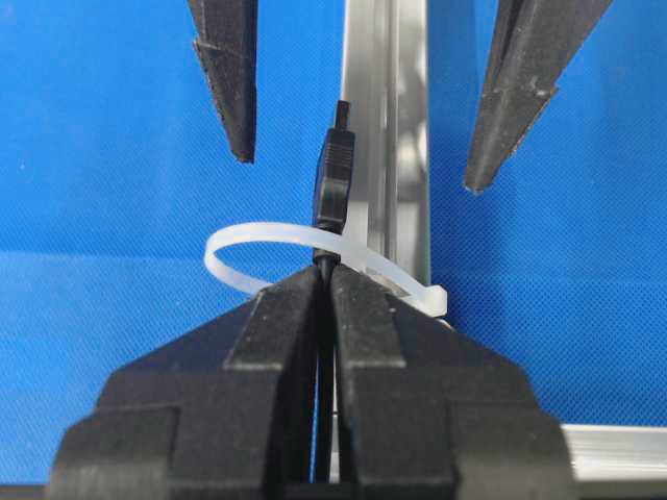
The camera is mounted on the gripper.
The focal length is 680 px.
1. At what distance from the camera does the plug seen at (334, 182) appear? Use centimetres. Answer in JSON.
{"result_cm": 17}
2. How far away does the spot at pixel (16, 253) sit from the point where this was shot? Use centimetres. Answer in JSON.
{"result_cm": 24}
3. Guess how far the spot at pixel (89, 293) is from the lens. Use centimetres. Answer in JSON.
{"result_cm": 23}
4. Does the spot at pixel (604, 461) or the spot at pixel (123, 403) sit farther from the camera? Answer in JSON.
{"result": "spot at pixel (604, 461)"}
